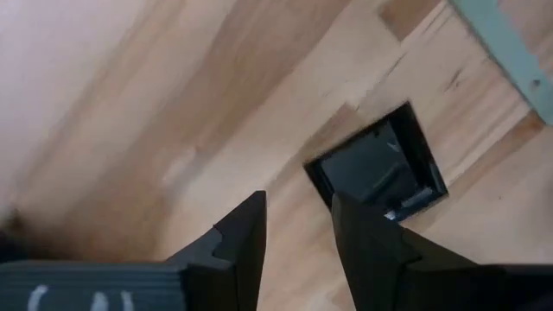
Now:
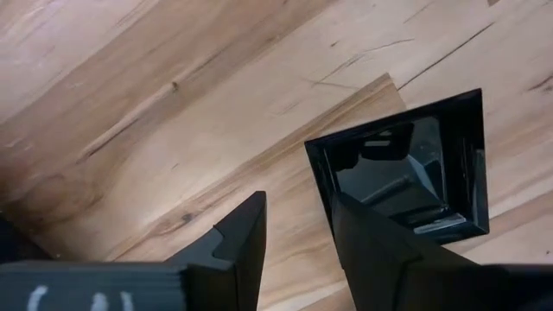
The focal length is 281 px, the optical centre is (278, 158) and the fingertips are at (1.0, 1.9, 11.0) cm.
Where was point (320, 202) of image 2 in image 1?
[324, 206]
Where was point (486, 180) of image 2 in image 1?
[434, 158]
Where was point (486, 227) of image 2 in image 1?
[445, 190]
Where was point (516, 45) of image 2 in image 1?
[425, 64]
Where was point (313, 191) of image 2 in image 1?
[317, 199]
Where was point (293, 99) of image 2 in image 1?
[287, 135]
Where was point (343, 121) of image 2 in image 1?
[325, 142]
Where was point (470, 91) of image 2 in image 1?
[402, 103]
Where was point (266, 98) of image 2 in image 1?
[268, 139]
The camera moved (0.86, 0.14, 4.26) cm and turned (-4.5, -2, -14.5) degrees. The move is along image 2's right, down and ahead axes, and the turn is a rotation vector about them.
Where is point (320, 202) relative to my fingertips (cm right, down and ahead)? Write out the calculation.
In image 1: (324, 206)
Lens distortion: small
Corrected for the turn = (324, 206) rotated by (4.5, 2, 14.5) degrees = (323, 195)
Shift in y = 195 - 202 = -7 px, too small to triangulate
Estimated depth ≈ 13.3 cm
Right of the camera = (x - centre x) * depth / focal length = (320 - 278) * 13.3 / 281 = 2.0 cm
Down from the camera = (y - centre y) * depth / focal length = (202 - 158) * 13.3 / 281 = 2.1 cm
Offset = (right, down, depth) - fingertips = (2.0, 2.1, 13.3) - (1.0, 1.9, 11.0) = (1.0, 0.2, 2.3) cm
Between the fingers? no
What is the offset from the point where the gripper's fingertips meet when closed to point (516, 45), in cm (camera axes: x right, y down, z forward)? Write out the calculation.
In image 1: (425, 64)
Lens distortion: small
Corrected for the turn = (425, 64) rotated by (4.5, 2, 14.5) degrees = (464, 80)
Shift in x = 464 - 516 = -52 px
Pixels from centre = 464 - 278 = 186 px
Depth = (focal length * move right - pixels from centre * move ahead) / shift = (281 * 0.86 - 186 * 4.26) / (-52) = (241.66 - 792.36) / (-52) = -550.7 / (-52) = 10.6 cm
Right of the camera = (x - centre x) * depth / focal length = (516 - 278) * 10.6 / 281 = 9.0 cm
Down from the camera = (y - centre y) * depth / focal length = (45 - 158) * 10.6 / 281 = -4.3 cm
Offset = (right, down, depth) - fingertips = (9.0, -4.3, 10.6) - (1.0, 1.9, 11.0) = (8.0, -6.2, -0.4) cm
Between the fingers? no
